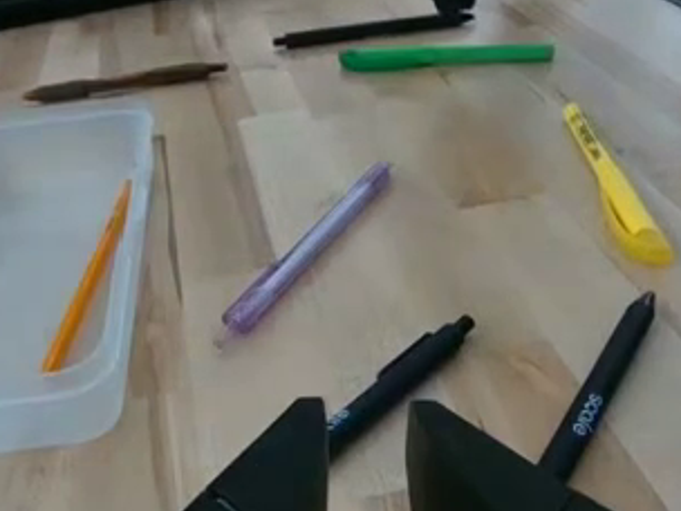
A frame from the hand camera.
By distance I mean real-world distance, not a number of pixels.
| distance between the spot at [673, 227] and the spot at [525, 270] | 0.07 m. |
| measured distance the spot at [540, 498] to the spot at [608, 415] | 0.19 m. |
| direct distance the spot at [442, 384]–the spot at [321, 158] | 0.18 m. |
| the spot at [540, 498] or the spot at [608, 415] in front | The spot at [540, 498]. |
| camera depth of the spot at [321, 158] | 0.41 m. |
